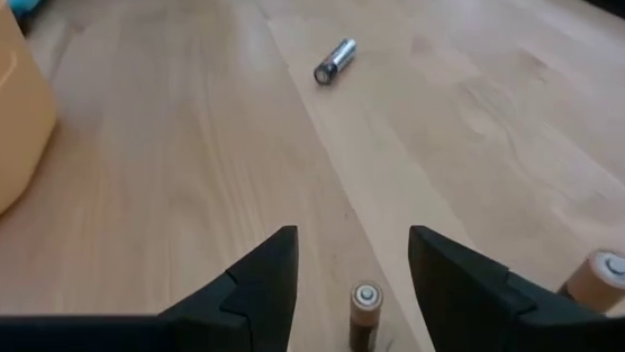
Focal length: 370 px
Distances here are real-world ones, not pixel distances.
So how far is point column 371, row 336 from point column 514, row 270? Answer: 75 millimeters.
Is point column 514, row 270 or point column 371, row 336 the nearer one? Answer: Point column 371, row 336.
Compute the norm of the vector from point column 320, row 314 to point column 362, row 237. Answer: 41 millimeters.
Along the optical axis, what's the offset from point column 157, row 307 to point column 581, row 66? Answer: 103 millimeters.
What's the range from the camera to point column 362, row 237? Answer: 173 millimeters.
What's the as-the-crow-flies distance from point column 157, row 307 to point column 581, row 66? Answer: 312 millimeters.
